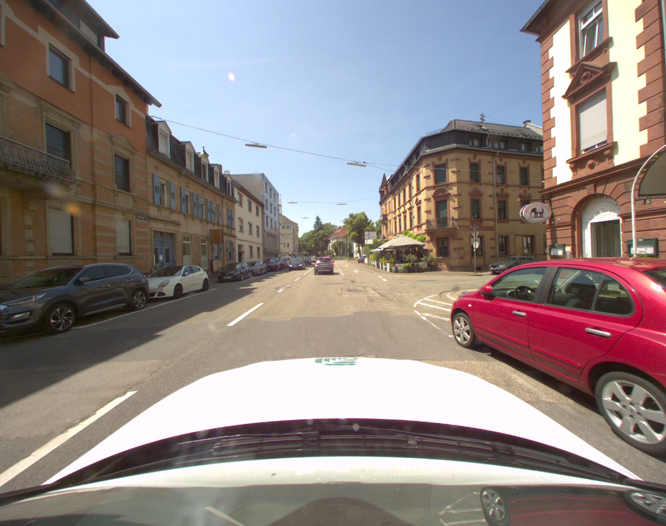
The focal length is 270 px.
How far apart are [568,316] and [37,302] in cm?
960

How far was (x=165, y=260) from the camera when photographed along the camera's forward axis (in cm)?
1732

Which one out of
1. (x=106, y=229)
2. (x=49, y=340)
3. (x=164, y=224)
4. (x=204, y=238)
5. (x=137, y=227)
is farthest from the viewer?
(x=204, y=238)

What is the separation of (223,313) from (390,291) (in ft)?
23.2

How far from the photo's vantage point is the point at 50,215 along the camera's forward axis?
33.4ft

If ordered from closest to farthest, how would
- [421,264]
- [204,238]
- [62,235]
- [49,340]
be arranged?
[49,340] → [62,235] → [204,238] → [421,264]

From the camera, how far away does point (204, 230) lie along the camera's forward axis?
73.6ft

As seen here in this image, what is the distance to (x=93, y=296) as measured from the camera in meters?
7.23

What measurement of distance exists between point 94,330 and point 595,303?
31.1 feet

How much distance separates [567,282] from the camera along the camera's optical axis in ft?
9.71

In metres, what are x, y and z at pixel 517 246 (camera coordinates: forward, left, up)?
(26.18, -18.10, 1.64)

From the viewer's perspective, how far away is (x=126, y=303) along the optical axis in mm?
8479

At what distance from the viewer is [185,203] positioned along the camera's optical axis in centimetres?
2049

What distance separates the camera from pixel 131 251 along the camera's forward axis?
46.2 ft

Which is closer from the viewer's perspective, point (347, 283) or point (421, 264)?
point (347, 283)

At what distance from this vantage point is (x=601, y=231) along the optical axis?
10208mm

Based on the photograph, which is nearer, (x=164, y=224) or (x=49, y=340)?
(x=49, y=340)

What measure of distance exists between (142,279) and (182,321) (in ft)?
12.6

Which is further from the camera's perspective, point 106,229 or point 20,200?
point 106,229

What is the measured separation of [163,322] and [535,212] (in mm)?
13850

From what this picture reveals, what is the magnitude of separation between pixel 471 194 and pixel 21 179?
27.8 m

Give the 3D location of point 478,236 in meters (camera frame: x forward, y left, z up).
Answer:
(24.89, -13.62, 2.47)

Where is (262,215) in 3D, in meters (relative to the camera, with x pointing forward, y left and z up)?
(41.79, 11.06, 7.41)
